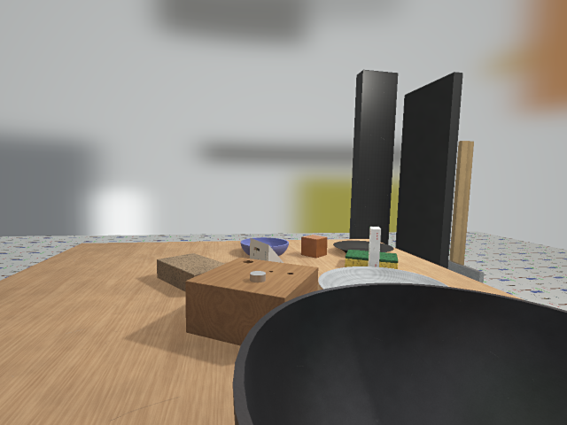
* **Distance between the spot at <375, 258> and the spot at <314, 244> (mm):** 170 millimeters
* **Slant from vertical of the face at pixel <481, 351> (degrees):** 22 degrees
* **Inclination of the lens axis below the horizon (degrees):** 6 degrees
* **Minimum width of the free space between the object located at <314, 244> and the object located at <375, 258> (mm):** 139 millimeters
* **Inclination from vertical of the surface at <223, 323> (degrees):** 0 degrees
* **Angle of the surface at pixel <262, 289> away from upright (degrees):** 88 degrees
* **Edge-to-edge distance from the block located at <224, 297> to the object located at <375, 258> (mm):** 223 millimeters
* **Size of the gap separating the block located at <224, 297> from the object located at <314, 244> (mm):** 297 millimeters
